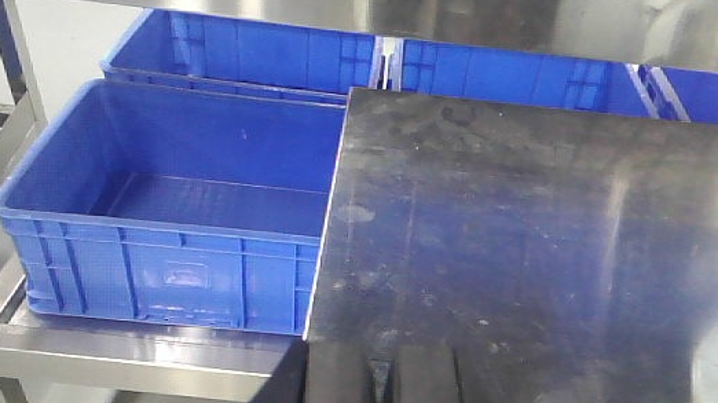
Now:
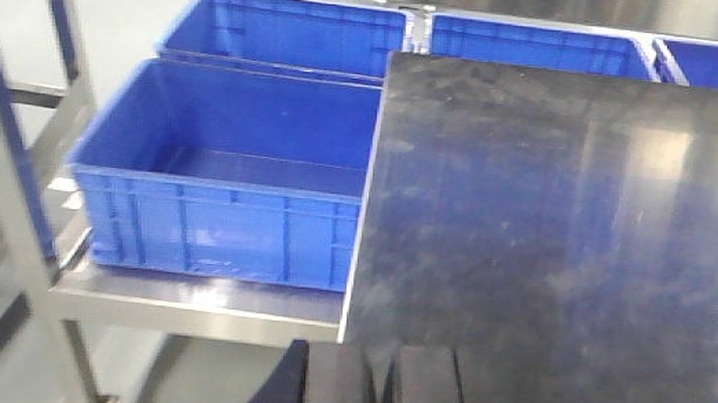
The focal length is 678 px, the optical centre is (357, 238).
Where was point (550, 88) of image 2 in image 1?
[533, 131]
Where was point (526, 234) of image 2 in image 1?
[511, 333]
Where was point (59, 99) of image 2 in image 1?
[6, 117]
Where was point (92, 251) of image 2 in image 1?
[29, 299]
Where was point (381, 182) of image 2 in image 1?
[335, 264]
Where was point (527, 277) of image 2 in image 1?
[514, 397]
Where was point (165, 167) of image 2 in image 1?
[113, 199]
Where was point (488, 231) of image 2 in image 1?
[465, 331]
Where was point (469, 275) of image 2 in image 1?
hidden
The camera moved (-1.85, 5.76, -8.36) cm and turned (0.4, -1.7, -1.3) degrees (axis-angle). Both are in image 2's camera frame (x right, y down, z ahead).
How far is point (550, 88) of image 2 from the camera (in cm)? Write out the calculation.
In image 1: (533, 131)
Lens distortion: small
Without the rotation = (533, 131) rotated by (-0.4, 1.7, 1.3) degrees = (557, 139)
Disparity in y = 139 − 88 = 51 px
Pixels from centre = 139 − 238 = -99 px
Depth = (focal length × move down − pixels from centre × move ahead) / disparity = (678 × 5.76 − (-99) × (-8.36)) / 51 = (3905.28 − 827.64) / 51 = 3077.64 / 51 = 60.3 cm
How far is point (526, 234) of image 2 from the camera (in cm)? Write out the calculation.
In image 1: (511, 333)
Lens distortion: small
Without the rotation = (511, 333) rotated by (-0.4, 1.7, 1.3) degrees = (530, 342)
Disparity in y = 342 − 234 = 108 px
Pixels from centre = 342 − 238 = 104 px
Depth = (focal length × move down − pixels from centre × move ahead) / disparity = (678 × 5.76 − 104 × (-8.36)) / 108 = (3905.28 − (-869.44)) / 108 = 4774.72 / 108 = 44.2 cm
